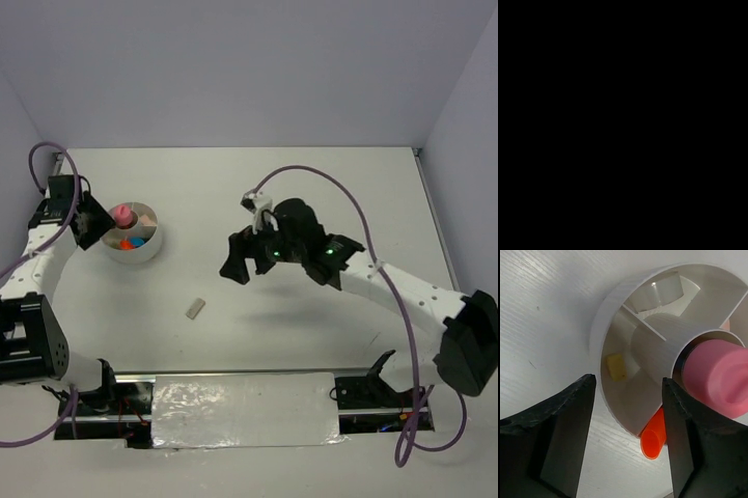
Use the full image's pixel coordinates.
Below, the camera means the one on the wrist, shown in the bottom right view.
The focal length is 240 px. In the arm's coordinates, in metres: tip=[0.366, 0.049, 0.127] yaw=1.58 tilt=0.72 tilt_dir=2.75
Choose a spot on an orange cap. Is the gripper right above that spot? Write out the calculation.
Orange cap: pixel (653, 435)
Going straight down, the gripper lands at: (601, 351)
Gap right in the image: about 0.021 m
Gap up in the image: about -0.045 m
Image right, in the arm's axes = (cos(yaw), sin(yaw)) = (cos(1.58), sin(1.58)) = (-0.009, 1.000)
Image up, in the arm's axes = (-sin(yaw), cos(yaw)) = (-1.000, -0.009)
Move = gap right * image right + gap up * image up = 0.021 * (-0.009, 1.000) + (-0.045) * (-1.000, -0.009) = (0.045, 0.021) m
Target = tip + move = (0.366, 0.049) + (0.045, 0.021) = (0.411, 0.070) m
Length of the move = sqrt(0.045^2 + 0.021^2) = 0.050 m
Lined up (within 0.02 m)? 0.050 >= 0.02, so no
